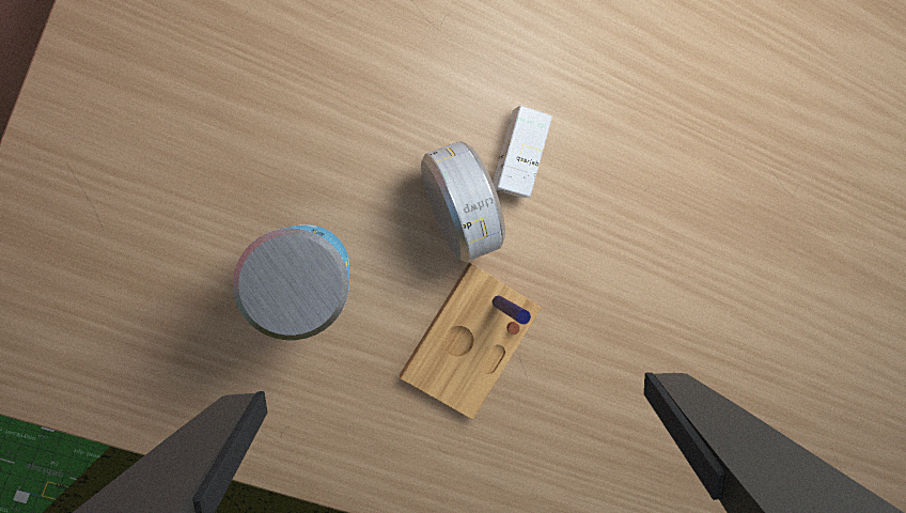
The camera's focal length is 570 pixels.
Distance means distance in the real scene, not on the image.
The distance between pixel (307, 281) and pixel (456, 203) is 4.4 in.
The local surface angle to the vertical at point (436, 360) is 90°.
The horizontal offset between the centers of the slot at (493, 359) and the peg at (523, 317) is 1.9 in.
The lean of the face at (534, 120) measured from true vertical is 90°.
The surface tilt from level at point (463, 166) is 35°.
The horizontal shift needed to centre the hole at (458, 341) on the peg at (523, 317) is 1.8 in.
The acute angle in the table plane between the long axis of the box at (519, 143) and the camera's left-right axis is 75°.
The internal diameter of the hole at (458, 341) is 1.0 in.
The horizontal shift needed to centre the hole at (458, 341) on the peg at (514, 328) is 1.8 in.
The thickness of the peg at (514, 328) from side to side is 0.4 in.
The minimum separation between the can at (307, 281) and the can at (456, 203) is 3.0 in.
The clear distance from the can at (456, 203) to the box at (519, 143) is 0.7 in.
